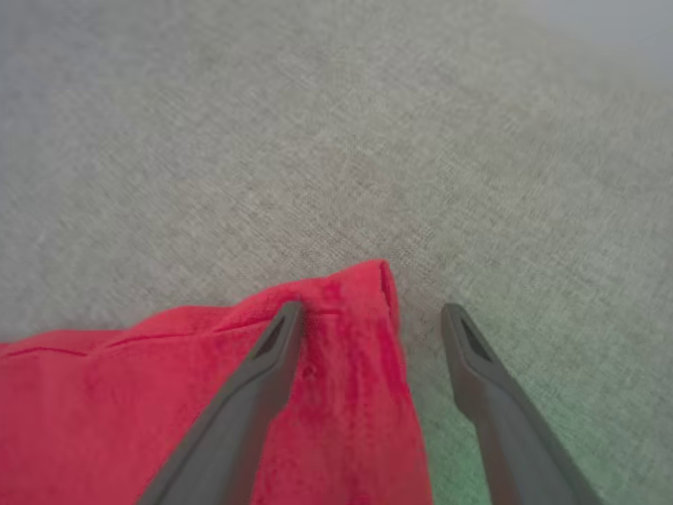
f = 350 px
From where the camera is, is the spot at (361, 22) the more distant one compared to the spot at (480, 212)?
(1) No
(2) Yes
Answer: 2
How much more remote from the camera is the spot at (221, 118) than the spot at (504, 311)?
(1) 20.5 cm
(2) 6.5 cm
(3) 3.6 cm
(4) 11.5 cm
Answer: 3
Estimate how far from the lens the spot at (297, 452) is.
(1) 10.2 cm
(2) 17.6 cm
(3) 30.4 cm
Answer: 1
